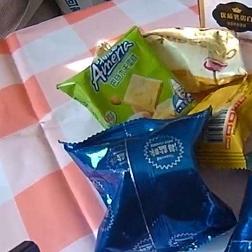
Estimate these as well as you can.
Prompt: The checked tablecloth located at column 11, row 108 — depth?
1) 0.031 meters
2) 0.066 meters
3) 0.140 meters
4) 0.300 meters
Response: 4

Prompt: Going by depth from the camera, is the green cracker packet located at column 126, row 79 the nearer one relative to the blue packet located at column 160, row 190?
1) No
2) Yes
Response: 1

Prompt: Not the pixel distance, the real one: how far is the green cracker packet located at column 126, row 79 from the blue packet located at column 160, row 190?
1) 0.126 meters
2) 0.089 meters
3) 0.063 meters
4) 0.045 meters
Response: 2

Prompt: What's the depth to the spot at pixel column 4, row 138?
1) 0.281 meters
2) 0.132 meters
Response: 1

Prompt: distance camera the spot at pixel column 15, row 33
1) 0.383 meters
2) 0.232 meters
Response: 1

